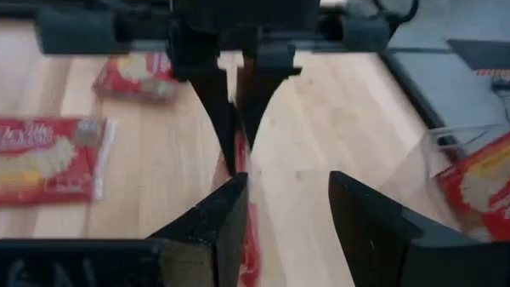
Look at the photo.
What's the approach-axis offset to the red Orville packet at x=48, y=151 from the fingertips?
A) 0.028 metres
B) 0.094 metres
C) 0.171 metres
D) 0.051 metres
C

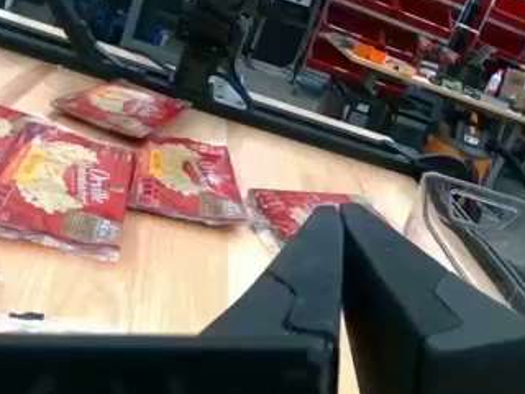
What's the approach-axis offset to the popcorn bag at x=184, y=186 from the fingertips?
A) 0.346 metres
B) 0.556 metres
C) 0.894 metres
A

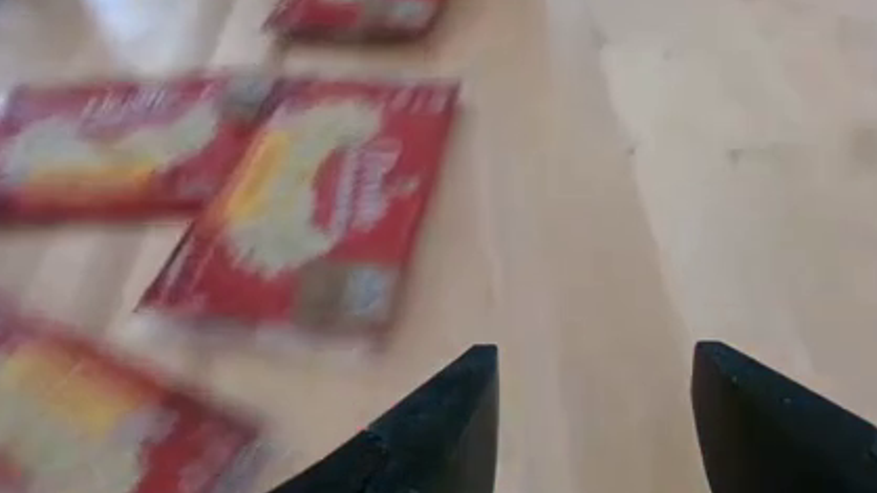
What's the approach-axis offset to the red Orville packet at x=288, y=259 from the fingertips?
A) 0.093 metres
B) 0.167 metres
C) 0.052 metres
B

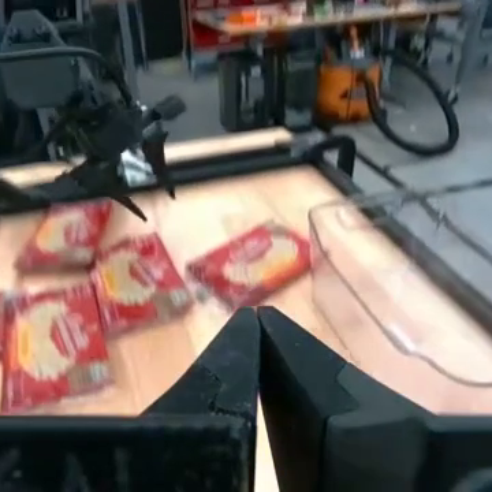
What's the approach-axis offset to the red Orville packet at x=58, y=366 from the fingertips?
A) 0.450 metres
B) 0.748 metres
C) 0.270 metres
C

